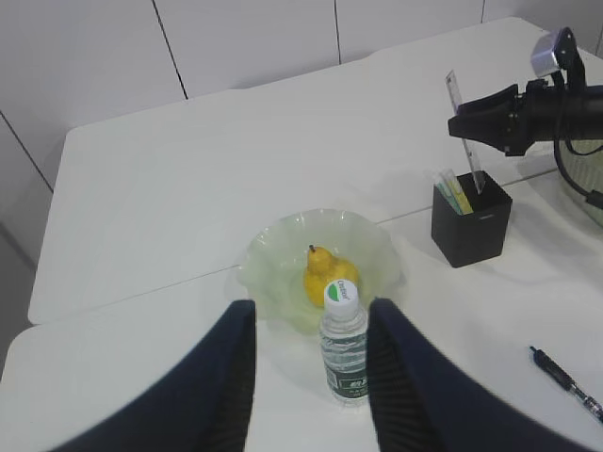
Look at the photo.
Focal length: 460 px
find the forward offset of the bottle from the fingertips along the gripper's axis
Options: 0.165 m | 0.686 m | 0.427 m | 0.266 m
0.266 m
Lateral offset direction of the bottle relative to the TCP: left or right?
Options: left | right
right
